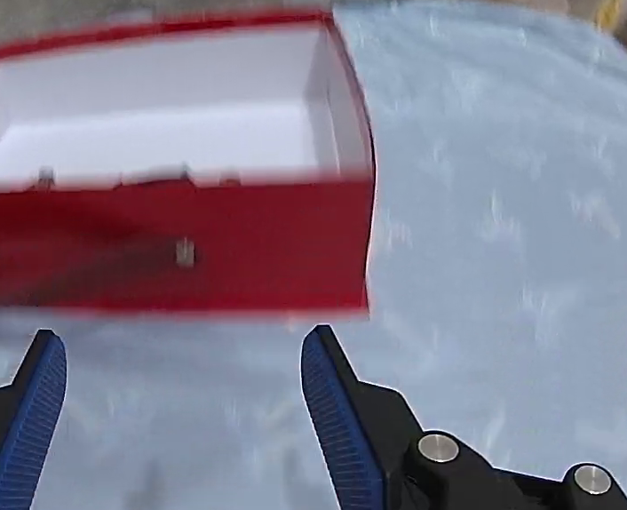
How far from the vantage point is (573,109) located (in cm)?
46.8

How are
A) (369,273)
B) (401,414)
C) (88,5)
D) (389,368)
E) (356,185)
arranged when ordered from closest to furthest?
(401,414) → (356,185) → (389,368) → (369,273) → (88,5)

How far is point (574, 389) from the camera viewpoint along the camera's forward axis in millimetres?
267

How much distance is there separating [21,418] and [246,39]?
41.9 centimetres

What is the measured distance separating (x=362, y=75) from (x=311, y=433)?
35.6 centimetres

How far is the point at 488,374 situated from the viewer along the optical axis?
27.7 centimetres

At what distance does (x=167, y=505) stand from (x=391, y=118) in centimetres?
36.6

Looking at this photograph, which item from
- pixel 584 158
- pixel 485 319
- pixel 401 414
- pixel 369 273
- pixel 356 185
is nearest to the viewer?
pixel 401 414

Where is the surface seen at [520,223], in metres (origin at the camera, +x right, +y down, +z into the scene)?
(0.148, -0.019, 0.371)

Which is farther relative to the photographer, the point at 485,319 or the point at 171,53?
the point at 171,53

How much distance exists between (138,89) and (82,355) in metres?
0.278

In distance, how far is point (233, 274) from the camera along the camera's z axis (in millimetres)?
292

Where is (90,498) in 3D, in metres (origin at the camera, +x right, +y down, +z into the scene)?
(-0.095, 0.114, 0.219)

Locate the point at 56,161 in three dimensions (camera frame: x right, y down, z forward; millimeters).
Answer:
(-218, -80, 430)

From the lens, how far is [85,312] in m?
0.306

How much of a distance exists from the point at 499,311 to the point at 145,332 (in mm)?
204

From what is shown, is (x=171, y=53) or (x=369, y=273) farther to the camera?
(x=171, y=53)

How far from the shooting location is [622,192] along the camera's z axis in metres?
0.398

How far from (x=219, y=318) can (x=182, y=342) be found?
0.026m

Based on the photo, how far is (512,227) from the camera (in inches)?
14.42

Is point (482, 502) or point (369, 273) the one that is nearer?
point (482, 502)

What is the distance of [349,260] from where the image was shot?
0.290 meters

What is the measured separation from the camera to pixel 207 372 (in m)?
0.278
